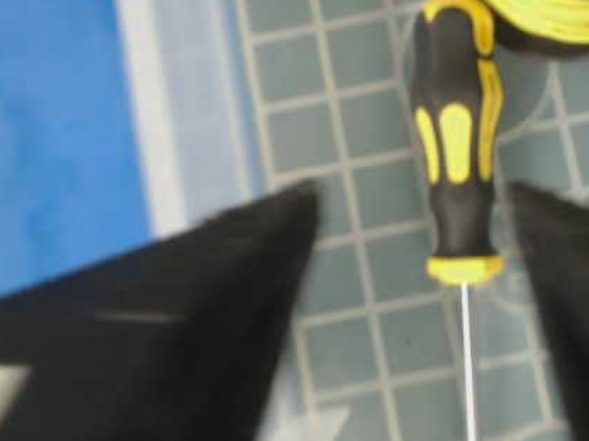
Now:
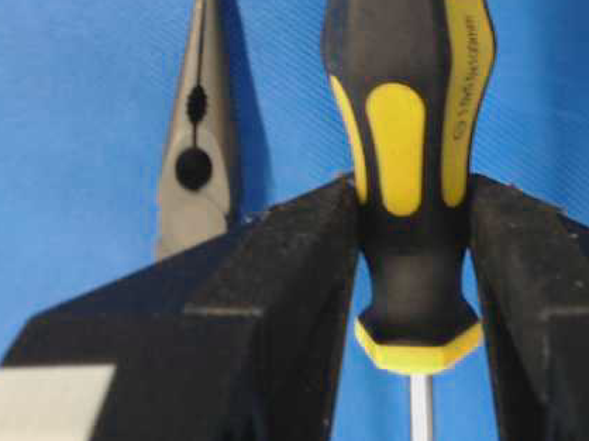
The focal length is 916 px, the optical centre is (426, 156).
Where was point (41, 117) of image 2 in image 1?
out of view
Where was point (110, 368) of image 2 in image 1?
on the gripper
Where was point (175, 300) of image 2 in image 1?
on the gripper
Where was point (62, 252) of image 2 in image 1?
out of view
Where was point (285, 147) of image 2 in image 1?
out of view
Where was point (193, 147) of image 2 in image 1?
out of view
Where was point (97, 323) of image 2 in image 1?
on the gripper
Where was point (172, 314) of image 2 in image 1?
on the gripper
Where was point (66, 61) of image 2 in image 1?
out of view
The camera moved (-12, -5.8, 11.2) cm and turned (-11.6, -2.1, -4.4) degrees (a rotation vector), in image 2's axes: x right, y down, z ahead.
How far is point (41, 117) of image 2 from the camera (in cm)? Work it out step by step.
Match in image 1: out of view, so can't triangulate
Estimated depth ≈ 22.9 cm
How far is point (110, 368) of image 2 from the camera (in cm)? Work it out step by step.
Match in image 1: it moves with the camera, so can't triangulate
Estimated depth ≈ 8.0 cm
